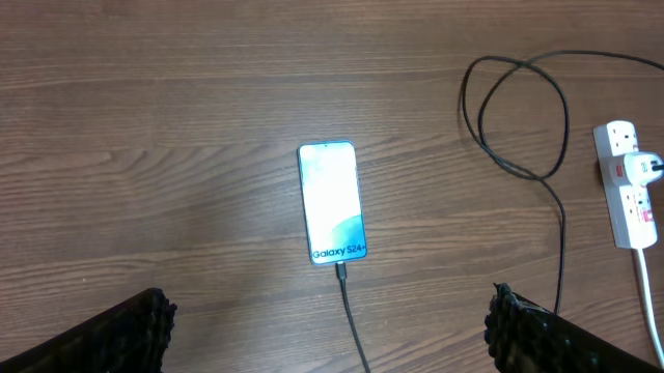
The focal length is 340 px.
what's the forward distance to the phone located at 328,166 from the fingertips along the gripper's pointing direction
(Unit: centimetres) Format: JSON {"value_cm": 34.3}
